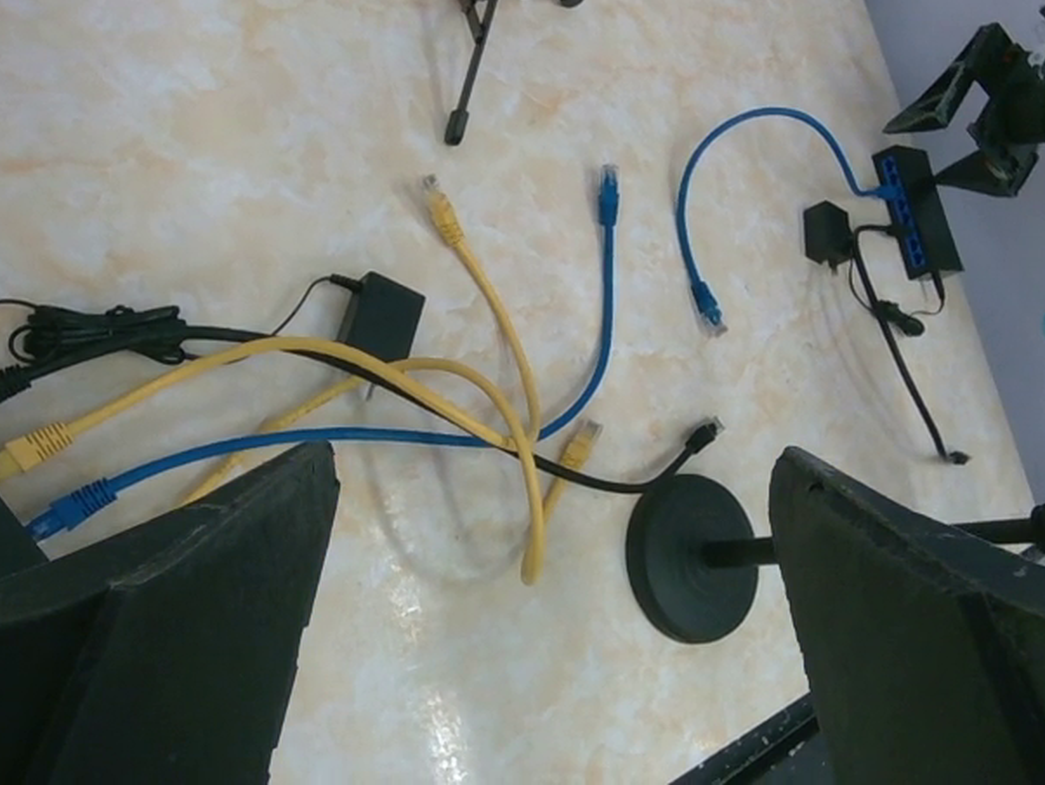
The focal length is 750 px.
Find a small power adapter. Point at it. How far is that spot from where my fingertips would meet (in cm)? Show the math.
Where the fingertips would meet: at (545, 466), depth ≈ 14.9 cm
Small power adapter: at (382, 315), depth ≈ 39.3 cm
Ahead = object depth - fingertip depth = 39.3 - 14.9 = 24.4 cm
Right of the fingertips ≈ -8.5 cm
Down from the fingertips ≈ -4.7 cm
Total distance = √(ahead² + right² + down²) = √(24.4² + (-8.5)² + (-4.7)²) = 26.3 cm
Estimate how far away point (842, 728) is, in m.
0.11
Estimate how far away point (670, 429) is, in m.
0.53
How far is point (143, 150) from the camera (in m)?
0.37
